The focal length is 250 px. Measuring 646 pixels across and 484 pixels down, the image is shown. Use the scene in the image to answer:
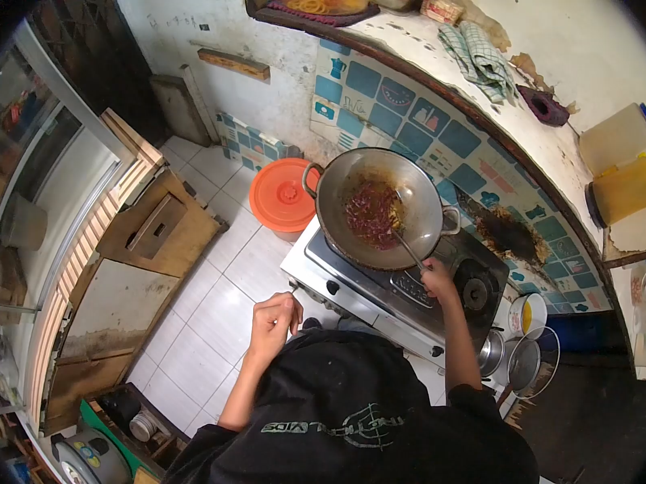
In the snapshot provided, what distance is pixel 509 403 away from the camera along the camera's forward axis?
51.34 inches

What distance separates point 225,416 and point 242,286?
3.839ft

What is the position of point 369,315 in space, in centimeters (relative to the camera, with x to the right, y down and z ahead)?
(16.9, 26.5, 86.3)

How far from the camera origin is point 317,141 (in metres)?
1.05

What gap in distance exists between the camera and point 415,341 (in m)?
0.86

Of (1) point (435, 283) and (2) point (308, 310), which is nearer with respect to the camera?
(1) point (435, 283)

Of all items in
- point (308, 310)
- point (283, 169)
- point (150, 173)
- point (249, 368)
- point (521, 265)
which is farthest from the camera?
point (308, 310)

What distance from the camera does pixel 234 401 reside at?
33.3 cm

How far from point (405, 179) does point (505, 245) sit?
513mm

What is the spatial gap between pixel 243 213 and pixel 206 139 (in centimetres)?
71.0

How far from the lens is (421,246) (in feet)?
2.27

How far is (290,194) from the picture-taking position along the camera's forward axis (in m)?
1.18

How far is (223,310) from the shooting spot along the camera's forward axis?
139.5 centimetres

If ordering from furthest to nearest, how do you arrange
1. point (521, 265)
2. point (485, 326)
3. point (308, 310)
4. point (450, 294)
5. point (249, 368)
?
point (308, 310) > point (521, 265) > point (485, 326) > point (450, 294) > point (249, 368)

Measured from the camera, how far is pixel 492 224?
772mm

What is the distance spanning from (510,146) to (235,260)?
1.49 meters

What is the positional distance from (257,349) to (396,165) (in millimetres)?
670

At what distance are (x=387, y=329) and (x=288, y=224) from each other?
24.96 inches

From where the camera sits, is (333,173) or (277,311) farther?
(333,173)

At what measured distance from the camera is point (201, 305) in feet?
4.57

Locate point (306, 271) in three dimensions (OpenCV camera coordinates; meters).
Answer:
(-0.060, 0.106, 0.880)

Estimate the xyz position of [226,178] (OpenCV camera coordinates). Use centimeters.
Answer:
(-68.1, -45.6, 162.7)

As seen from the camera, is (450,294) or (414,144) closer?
(450,294)
